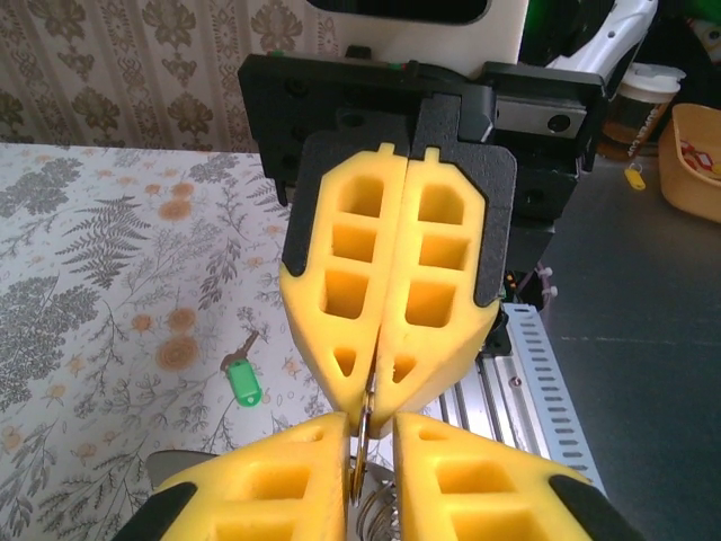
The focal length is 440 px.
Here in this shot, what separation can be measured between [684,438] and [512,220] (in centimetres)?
40.7

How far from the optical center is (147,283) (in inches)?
19.00

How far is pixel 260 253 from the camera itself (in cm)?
52.7

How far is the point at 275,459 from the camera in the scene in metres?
0.072

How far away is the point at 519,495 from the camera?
2.40 inches

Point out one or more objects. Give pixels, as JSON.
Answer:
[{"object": "keyring", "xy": [361, 452]}]

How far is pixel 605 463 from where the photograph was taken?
391 mm

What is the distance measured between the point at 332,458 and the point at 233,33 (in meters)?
0.654

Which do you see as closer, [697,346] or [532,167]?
[532,167]

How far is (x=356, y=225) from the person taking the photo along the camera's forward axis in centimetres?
10.1

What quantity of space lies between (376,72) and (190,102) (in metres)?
0.643

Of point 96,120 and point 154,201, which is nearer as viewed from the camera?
point 154,201

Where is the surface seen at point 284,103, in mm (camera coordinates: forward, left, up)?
(124, 23, 48)

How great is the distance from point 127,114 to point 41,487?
0.545 meters

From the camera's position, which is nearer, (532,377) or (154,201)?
(532,377)

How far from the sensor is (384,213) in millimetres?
102

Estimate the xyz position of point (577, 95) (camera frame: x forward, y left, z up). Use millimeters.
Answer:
(120, -59, 49)

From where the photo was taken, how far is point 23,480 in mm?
344
